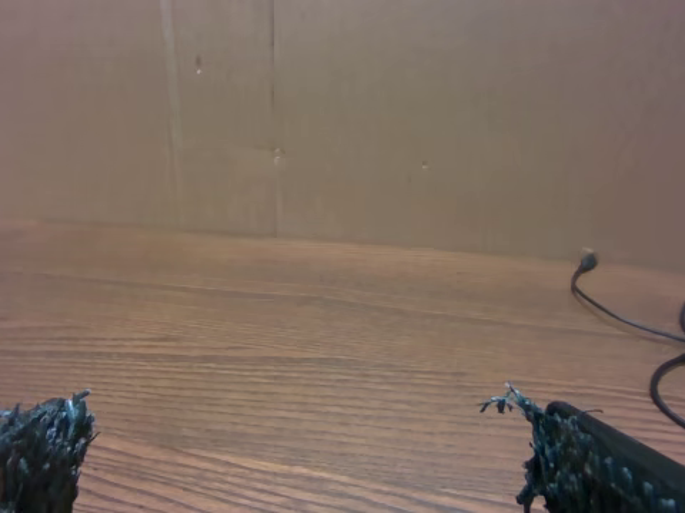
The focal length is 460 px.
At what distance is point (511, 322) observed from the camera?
0.472 meters

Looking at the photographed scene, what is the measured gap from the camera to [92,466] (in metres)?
0.297

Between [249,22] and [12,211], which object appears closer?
[249,22]

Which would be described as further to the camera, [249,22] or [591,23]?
[249,22]

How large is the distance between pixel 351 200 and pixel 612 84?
322mm

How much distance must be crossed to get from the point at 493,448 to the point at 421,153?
0.365m

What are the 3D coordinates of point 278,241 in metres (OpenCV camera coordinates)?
(-0.088, -0.021, 0.637)

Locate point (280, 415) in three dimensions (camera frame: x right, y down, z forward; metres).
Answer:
(-0.047, 0.120, 0.347)

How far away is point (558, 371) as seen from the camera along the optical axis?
0.405 metres

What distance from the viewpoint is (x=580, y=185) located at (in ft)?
1.871

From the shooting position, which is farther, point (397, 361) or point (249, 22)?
point (249, 22)

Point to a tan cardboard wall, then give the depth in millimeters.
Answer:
[434,114], 562 millimeters

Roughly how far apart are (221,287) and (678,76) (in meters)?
0.547

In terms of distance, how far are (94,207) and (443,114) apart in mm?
516

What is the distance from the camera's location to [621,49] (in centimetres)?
51.1

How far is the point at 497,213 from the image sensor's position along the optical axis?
59.7 cm

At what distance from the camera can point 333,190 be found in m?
0.615

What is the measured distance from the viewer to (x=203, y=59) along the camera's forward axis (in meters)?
0.572
